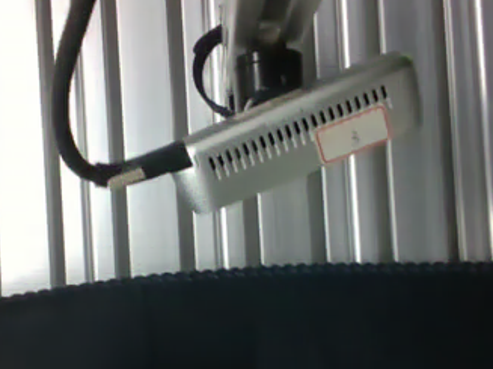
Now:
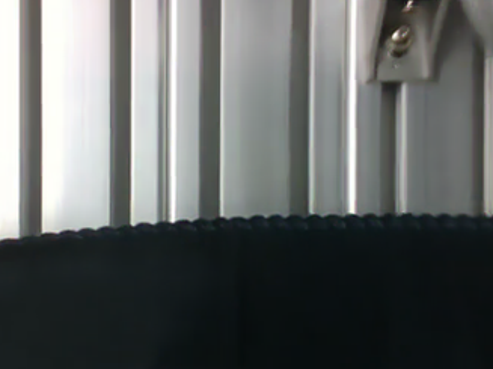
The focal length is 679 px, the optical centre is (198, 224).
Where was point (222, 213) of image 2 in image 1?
[132, 271]
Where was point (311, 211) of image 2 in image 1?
[196, 266]
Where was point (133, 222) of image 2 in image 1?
[67, 281]
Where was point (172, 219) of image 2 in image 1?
[95, 278]
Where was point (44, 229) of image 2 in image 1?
[3, 292]
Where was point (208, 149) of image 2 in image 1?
[119, 227]
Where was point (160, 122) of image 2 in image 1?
[83, 209]
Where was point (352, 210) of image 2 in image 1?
[226, 264]
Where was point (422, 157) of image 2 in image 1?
[274, 223]
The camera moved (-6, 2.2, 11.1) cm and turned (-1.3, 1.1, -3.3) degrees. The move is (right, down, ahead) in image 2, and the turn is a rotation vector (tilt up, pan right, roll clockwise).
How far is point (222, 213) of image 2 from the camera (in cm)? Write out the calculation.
Same point in image 1: (132, 271)
Lens distortion: small
Without the rotation = (132, 271) rotated by (1.3, -1.1, 3.3) degrees = (117, 251)
Disparity in x = 117 - 222 = -105 px
Pixels from centre = 117 - 198 = -81 px
Depth = (focal length * move right - pixels from centre * move ahead) / disparity = (679 * (-6) - (-81) * 11.1) / (-105) = (-4074 - (-899.1)) / (-105) = -3174.9 / (-105) = 30.2 cm
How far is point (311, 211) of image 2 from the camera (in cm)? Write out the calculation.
Same point in image 1: (196, 266)
Lens distortion: small
Without the rotation = (196, 266) rotated by (1.3, -1.1, 3.3) degrees = (181, 250)
Disparity in x = 181 - 311 = -130 px
Pixels from centre = 181 - 198 = -17 px
Depth = (focal length * move right - pixels from centre * move ahead) / disparity = (679 * (-6) - (-17) * 11.1) / (-130) = (-4074 - (-188.7)) / (-130) = -3885.3 / (-130) = 29.9 cm
